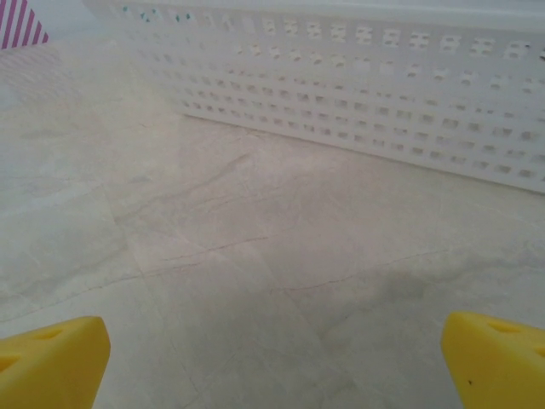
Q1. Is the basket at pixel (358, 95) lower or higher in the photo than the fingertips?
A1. higher

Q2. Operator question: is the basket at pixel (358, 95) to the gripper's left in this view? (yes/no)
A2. no

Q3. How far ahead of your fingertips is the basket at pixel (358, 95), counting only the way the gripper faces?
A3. 112 millimetres

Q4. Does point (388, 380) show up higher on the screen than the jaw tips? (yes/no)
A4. no

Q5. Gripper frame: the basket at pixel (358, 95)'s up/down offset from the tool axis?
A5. up by 48 millimetres

